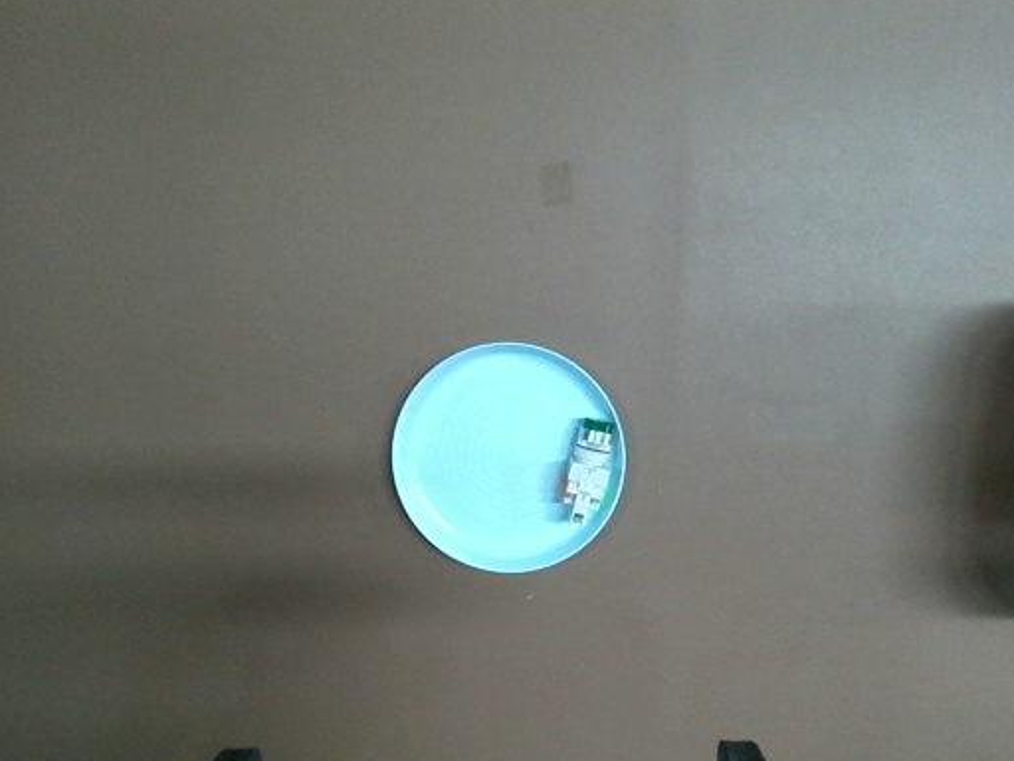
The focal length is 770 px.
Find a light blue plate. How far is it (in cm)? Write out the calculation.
Location: (476, 466)
Edges: (391, 458), (626, 458)
Apparent size = 626 - 391 = 235 px
Real size: about 18.9 cm
Distance from the camera = focal length * real size / apparent size = 770 * 18.9 / 235 = 61.9 cm
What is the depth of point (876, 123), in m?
0.57
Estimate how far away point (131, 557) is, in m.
0.65
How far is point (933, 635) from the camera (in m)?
0.64
